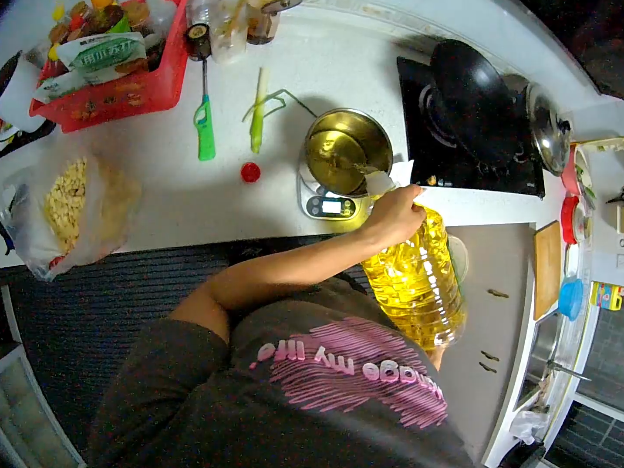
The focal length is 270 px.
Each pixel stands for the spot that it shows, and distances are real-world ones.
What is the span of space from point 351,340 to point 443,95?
2.411 ft

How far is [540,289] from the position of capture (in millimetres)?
838

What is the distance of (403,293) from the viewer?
0.44m

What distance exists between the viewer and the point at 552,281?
855mm

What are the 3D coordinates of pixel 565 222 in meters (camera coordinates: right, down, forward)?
(1.276, -0.081, 0.907)

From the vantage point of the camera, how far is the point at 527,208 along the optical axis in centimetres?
79.9

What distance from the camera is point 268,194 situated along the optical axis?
571mm

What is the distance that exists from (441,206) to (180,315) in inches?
27.52

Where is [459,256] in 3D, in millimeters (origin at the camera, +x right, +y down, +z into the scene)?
(740, 110, 1208)

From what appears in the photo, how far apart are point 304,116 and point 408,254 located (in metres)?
0.39

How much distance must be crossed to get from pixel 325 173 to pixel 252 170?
0.16 m

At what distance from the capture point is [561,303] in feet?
2.96

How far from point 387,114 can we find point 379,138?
0.21 m

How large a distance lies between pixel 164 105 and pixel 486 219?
39.07 inches

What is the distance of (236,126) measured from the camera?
548 millimetres

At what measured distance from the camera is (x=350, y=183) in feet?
1.95

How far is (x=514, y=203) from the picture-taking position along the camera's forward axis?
775mm

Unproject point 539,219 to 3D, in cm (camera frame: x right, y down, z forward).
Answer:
(97.2, -7.9, 84.6)
